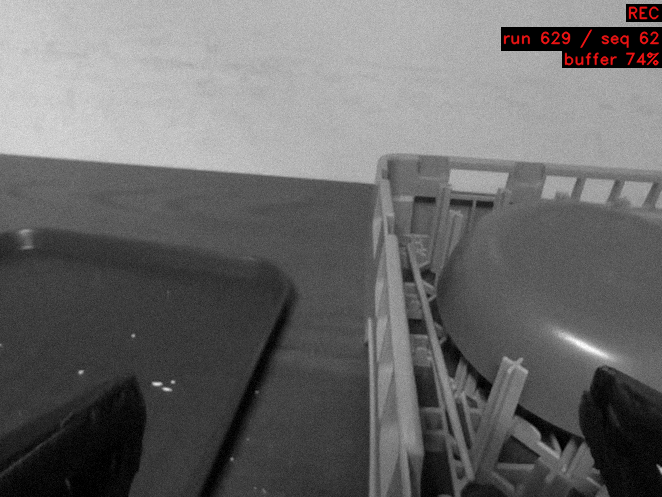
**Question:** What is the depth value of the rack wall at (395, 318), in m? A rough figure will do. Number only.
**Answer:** 0.23

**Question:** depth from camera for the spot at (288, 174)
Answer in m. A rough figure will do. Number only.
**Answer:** 0.62

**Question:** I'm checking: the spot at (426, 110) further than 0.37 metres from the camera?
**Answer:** Yes.

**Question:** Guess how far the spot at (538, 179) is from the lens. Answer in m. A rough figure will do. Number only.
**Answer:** 0.43

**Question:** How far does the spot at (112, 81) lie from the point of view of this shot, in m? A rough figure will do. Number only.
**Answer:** 0.59

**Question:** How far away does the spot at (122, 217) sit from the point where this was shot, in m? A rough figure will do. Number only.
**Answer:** 0.51

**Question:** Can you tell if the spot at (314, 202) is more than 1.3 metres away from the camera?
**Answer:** No.

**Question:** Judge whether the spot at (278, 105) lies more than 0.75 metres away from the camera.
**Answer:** No.

